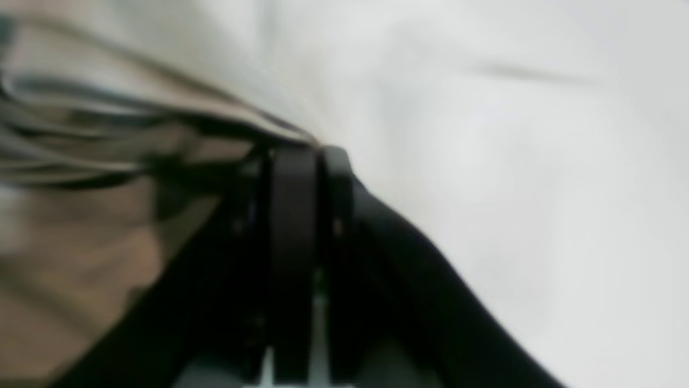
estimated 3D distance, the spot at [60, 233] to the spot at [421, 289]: 11.1 cm
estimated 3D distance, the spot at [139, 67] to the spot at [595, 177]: 12.1 cm
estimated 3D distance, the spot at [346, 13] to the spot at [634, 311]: 11.2 cm
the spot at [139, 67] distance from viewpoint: 13.2 cm
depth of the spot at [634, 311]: 15.7 cm
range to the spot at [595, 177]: 15.2 cm
